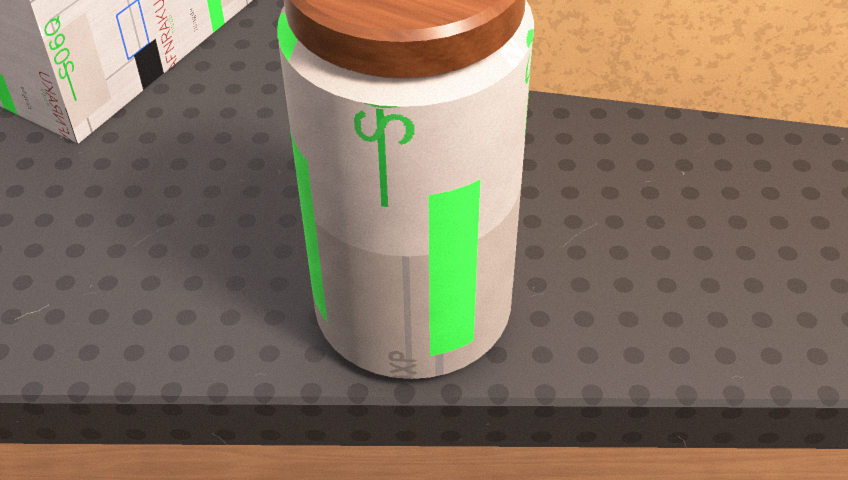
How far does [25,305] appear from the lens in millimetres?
388

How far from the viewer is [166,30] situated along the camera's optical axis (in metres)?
0.465

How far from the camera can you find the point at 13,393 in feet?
1.188

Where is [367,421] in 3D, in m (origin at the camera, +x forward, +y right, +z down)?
(0.368, -0.019, 0.062)

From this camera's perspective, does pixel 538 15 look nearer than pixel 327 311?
No

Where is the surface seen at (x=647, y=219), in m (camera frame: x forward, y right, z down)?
(0.414, 0.086, -0.008)

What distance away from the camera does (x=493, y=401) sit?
0.359 m

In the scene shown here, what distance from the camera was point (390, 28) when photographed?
0.846 ft

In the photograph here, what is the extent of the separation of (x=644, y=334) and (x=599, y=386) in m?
0.028

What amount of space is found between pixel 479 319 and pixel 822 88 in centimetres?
19.1

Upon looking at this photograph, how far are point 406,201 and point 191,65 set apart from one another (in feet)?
0.724

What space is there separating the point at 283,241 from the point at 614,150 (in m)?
0.141

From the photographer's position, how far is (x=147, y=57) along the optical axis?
1.512 ft

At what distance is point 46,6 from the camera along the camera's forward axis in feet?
1.311

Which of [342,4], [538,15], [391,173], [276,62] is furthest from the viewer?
[276,62]

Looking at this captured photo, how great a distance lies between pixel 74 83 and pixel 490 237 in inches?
7.98

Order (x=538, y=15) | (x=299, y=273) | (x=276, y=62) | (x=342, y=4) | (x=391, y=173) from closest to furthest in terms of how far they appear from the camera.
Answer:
1. (x=342, y=4)
2. (x=391, y=173)
3. (x=299, y=273)
4. (x=538, y=15)
5. (x=276, y=62)

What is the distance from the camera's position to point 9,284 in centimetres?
39.4

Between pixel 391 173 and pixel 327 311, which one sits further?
pixel 327 311

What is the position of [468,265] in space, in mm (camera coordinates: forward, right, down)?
(322, 13, 8)

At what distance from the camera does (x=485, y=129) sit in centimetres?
28.4

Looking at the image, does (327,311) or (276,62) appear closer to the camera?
(327,311)

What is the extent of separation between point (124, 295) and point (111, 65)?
10.8cm
